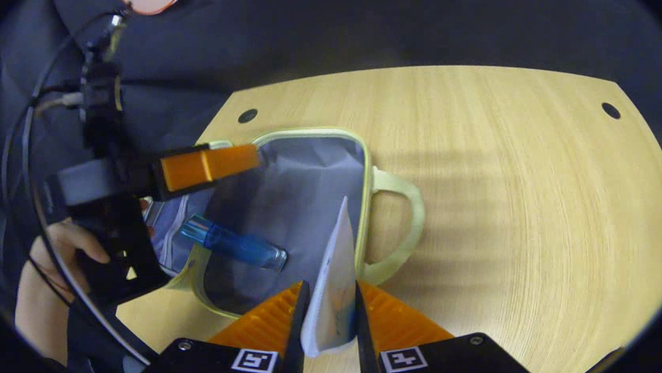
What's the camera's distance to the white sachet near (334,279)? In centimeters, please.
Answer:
about 11.5 centimeters
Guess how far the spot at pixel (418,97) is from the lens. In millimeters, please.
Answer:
about 460 millimeters
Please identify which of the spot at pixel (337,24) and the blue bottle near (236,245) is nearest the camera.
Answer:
the blue bottle near (236,245)
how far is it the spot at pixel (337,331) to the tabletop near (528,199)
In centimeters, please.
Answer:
about 33.8 centimeters
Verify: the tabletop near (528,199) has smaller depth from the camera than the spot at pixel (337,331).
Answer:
no
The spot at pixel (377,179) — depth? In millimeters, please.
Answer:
about 323 millimeters
